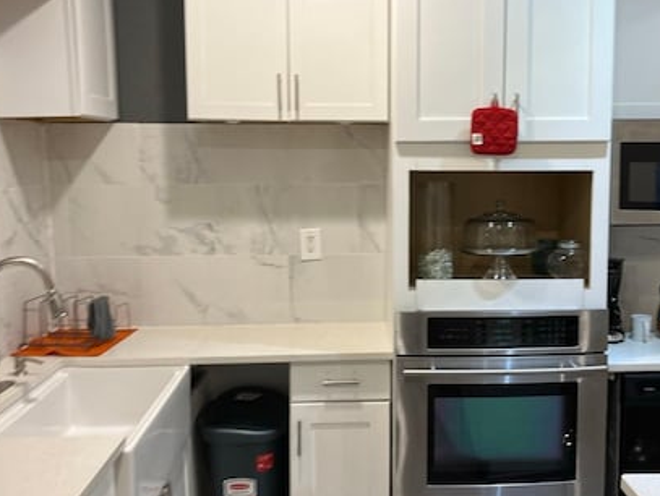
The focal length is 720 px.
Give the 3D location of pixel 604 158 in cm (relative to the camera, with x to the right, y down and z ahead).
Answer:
(93, -30, 235)

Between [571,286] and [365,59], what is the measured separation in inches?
42.6

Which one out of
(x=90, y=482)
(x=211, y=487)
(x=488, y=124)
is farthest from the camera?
(x=211, y=487)

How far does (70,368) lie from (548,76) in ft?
6.13

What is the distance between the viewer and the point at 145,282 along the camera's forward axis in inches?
118

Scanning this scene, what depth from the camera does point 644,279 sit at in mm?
2911

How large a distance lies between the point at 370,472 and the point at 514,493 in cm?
51

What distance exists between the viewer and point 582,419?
2.39m

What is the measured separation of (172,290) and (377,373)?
0.96 m

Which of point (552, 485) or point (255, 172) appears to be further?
point (255, 172)

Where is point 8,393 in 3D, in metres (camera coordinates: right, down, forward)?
(-0.93, 0.42, 2.19)

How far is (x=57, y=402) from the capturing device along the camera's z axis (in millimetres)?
2405

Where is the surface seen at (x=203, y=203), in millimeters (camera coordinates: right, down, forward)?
(-507, -182, 2966)

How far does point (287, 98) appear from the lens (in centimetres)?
260

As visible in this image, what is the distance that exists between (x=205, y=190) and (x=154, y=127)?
316mm

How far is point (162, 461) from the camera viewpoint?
2.23m

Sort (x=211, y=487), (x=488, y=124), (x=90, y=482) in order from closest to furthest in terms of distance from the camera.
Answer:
(x=90, y=482) < (x=488, y=124) < (x=211, y=487)

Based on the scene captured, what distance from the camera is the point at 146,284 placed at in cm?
300

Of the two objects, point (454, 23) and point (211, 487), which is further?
point (211, 487)

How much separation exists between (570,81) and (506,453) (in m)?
1.28

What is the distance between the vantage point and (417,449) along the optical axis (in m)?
2.43

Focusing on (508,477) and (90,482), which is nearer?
(90,482)

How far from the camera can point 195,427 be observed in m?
2.87
